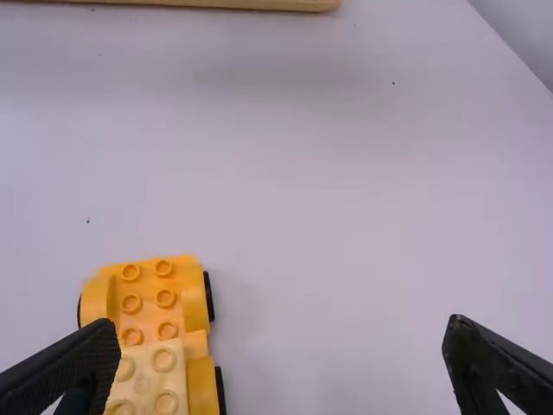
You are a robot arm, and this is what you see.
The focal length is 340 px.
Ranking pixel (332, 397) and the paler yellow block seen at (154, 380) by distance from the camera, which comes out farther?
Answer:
pixel (332, 397)
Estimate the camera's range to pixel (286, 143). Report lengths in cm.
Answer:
about 26.5 centimeters
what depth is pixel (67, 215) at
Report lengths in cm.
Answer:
about 20.7 centimeters
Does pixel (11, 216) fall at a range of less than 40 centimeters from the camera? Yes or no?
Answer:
yes
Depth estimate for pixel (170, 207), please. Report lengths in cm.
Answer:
about 22.0 centimeters
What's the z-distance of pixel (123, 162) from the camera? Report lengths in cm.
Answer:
about 23.5 centimeters
